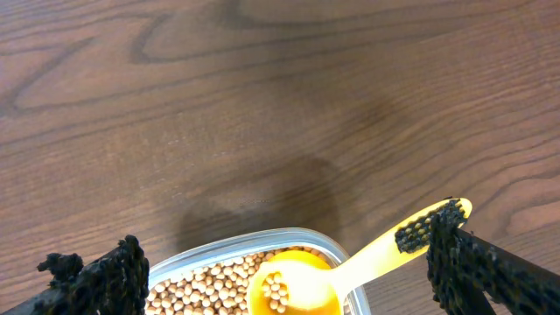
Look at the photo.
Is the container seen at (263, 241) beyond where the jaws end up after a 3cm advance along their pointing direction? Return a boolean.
True

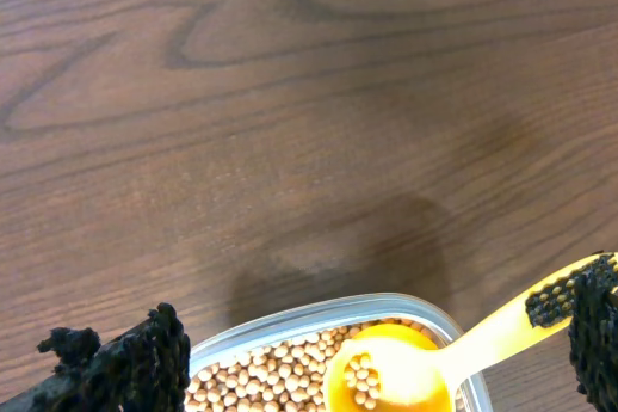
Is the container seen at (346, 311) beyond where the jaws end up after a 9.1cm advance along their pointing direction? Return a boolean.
False

